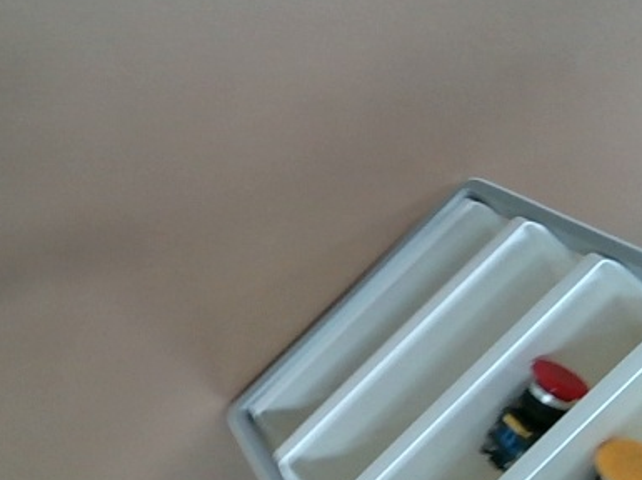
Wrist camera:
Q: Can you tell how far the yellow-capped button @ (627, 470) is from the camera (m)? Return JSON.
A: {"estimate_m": 0.363}
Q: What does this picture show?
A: It shows the corner of a pale divided tray on a plain brownish surface, with a couple of small colourful-topped parts in its compartments.
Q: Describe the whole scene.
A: A light grey tray with long, slanting compartments sits at the lower right on a plain brownish surface. One compartment holds a part with a red cap and a black body, and an orange-yellow cap is partly visible at the edge of the picture. The rest of the surface is empty.
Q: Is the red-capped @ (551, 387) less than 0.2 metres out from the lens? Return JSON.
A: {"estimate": false}
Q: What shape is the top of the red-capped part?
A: Round, like a disc
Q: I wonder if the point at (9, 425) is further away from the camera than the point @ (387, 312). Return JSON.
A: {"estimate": false}
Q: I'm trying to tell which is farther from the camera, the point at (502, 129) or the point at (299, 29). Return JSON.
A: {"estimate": "point at (502, 129)"}
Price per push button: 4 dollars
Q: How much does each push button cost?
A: Each push button costs 4 dollars.
